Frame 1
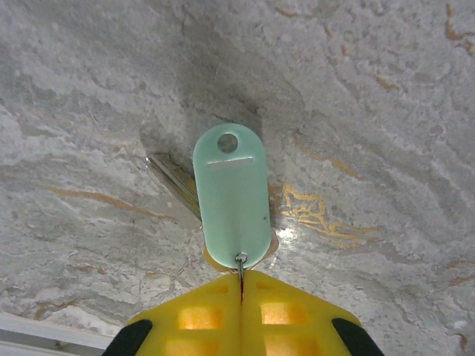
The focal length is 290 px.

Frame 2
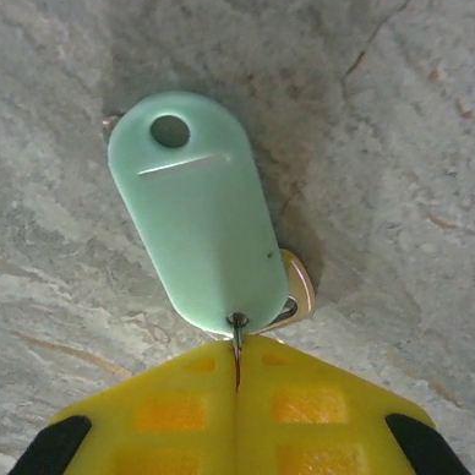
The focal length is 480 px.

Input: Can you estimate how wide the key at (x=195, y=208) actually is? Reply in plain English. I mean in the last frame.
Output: Side to side, the width of the key at (x=195, y=208) is about 0.022 m.
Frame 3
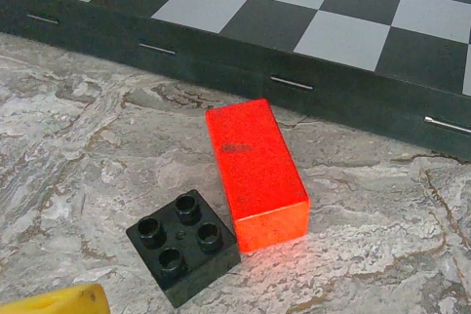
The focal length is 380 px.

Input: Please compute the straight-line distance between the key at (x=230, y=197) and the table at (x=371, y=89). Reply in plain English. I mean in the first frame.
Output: Between the key at (x=230, y=197) and the table at (x=371, y=89), the distance is 0.053 m.
